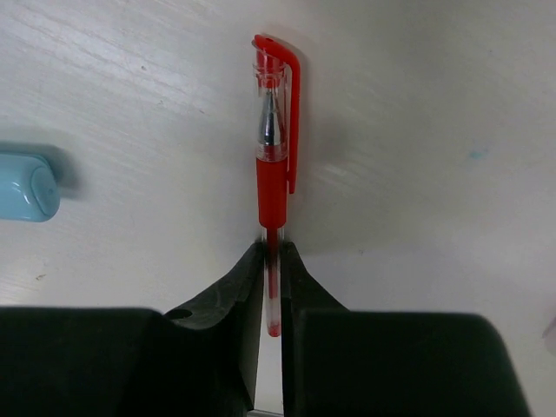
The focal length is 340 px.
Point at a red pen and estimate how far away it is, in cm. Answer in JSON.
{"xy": [279, 130], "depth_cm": 9.6}
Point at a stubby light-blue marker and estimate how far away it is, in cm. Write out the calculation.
Pixel: (29, 195)
Edge pixels: (29, 155), (29, 221)
Span in the image = 221 − 155 = 66 px
Physical span ≈ 2.0 cm
Depth = focal length × physical span ÷ span in the image = 340 × 2.0 ÷ 66 = 10.3 cm
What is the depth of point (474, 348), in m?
0.031
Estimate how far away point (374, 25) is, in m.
0.079
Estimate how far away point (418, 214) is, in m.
0.120
